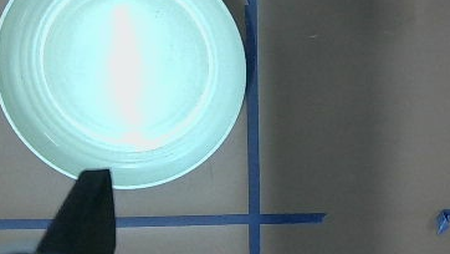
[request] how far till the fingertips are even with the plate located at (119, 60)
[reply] roughly 30.5 cm
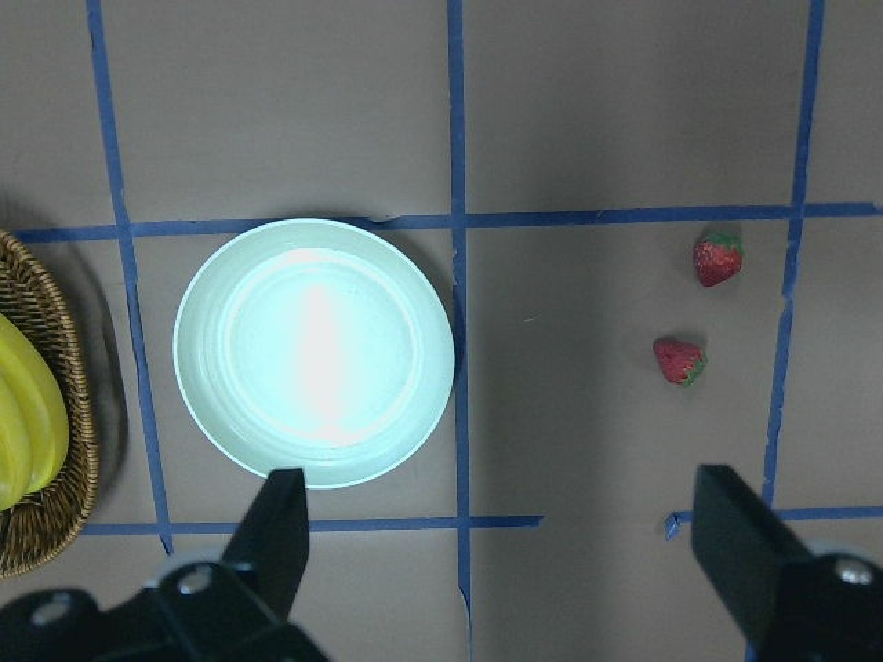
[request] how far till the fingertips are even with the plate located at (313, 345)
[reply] roughly 30.6 cm
